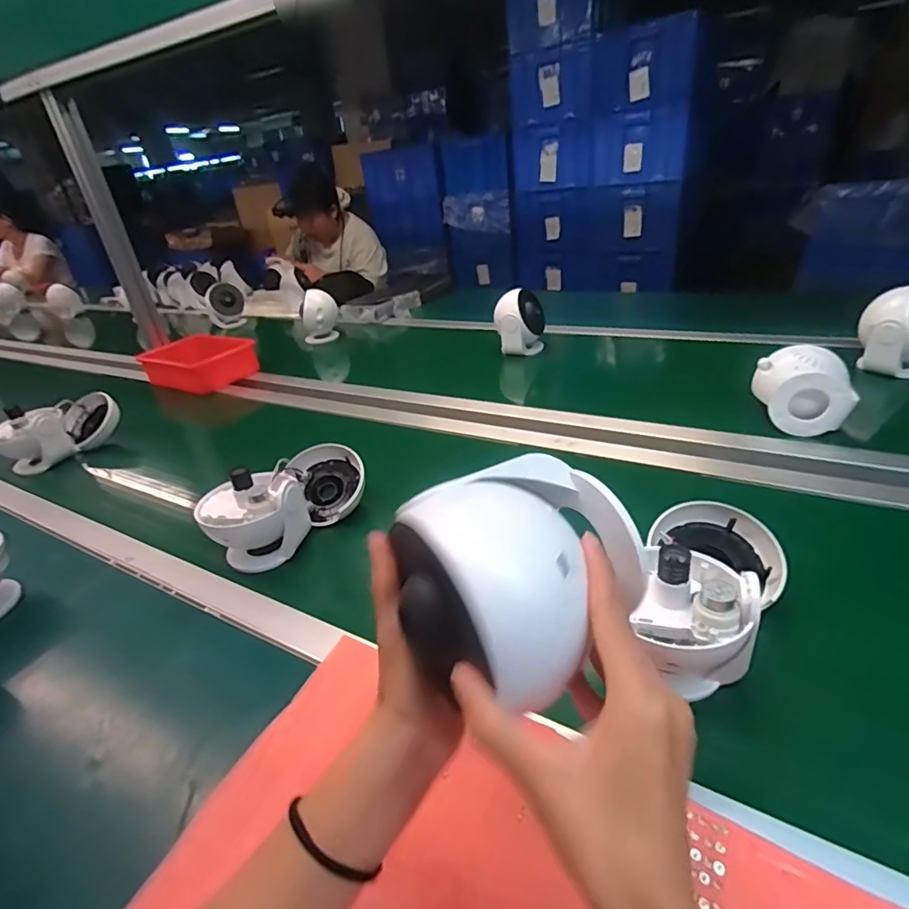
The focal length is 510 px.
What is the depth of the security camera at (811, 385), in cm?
74.1
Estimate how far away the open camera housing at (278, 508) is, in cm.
67.2
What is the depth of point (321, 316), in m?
1.41
